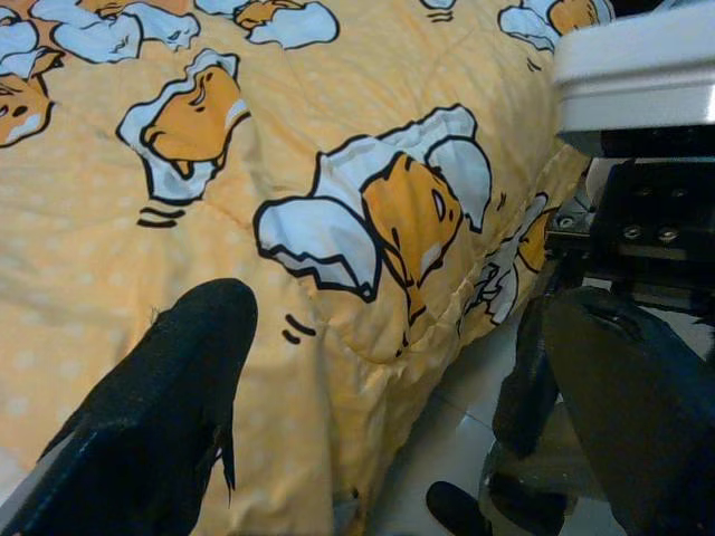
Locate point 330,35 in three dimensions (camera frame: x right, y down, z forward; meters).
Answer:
(-0.040, -0.299, 0.576)

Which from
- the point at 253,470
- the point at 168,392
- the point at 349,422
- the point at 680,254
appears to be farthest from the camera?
the point at 349,422

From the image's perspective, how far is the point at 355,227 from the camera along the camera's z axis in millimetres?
393

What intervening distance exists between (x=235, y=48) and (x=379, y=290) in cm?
36.8

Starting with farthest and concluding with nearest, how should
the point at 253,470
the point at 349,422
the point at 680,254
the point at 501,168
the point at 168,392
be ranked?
1. the point at 501,168
2. the point at 349,422
3. the point at 253,470
4. the point at 680,254
5. the point at 168,392

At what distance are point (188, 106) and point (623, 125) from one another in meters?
0.454

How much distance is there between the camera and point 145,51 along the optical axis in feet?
1.782

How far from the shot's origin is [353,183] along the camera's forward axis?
416 mm

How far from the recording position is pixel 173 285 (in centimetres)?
32.2

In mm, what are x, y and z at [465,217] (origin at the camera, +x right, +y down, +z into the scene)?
(109, -56, 478)

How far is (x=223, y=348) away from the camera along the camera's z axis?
8.3 cm

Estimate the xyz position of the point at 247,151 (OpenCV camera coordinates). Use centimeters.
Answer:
(-10.1, -10.5, 40.2)

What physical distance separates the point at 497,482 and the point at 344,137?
15.85 inches

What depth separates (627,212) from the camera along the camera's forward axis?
0.475 feet

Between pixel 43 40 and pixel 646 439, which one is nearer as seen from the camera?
pixel 646 439

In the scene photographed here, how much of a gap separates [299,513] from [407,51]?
51.0 centimetres

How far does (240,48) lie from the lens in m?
0.552

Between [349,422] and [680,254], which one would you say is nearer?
[680,254]

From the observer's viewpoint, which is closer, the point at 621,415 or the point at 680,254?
the point at 621,415

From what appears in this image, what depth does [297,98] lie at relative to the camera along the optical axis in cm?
48.3

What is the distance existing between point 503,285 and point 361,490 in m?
0.382

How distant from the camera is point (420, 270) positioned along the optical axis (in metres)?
0.439

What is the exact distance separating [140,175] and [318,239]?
166 millimetres
